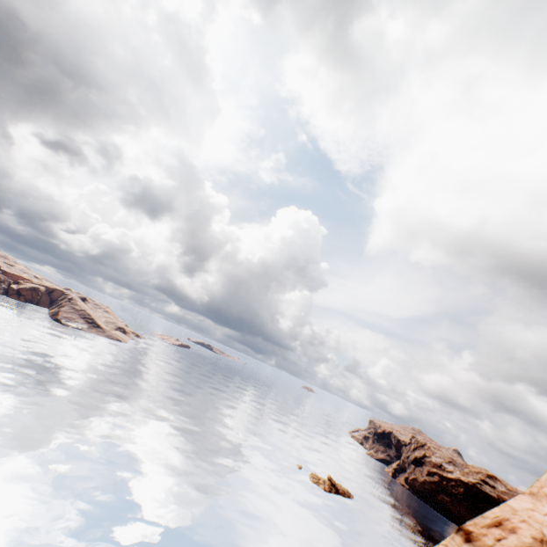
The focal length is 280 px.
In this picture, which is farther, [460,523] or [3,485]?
[460,523]

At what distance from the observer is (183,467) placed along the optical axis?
45307 millimetres

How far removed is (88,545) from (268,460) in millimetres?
44560

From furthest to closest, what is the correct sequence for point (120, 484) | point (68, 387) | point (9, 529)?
point (68, 387)
point (120, 484)
point (9, 529)

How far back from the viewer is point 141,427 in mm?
52662

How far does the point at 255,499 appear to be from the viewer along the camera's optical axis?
45.2m

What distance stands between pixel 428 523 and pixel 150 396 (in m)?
74.4

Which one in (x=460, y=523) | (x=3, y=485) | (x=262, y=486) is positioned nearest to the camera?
(x=3, y=485)

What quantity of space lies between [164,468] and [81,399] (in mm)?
23480

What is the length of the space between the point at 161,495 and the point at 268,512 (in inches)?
680

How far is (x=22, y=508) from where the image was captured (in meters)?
26.3

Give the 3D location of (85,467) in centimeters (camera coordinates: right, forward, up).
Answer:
(-2386, 3560, -2474)

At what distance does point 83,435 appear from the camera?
138 ft

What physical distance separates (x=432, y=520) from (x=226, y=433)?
5616 cm

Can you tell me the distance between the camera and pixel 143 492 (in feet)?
117

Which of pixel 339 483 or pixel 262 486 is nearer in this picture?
pixel 262 486

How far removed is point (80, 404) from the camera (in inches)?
2036

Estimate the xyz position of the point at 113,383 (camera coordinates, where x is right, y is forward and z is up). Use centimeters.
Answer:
(-3954, 6951, -2753)

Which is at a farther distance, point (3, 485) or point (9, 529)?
point (3, 485)

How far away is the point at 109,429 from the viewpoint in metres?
47.2

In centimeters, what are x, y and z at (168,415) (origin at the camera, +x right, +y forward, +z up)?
(-2408, 6423, -3271)

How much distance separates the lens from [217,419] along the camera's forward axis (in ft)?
250

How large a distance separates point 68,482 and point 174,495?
13032 mm
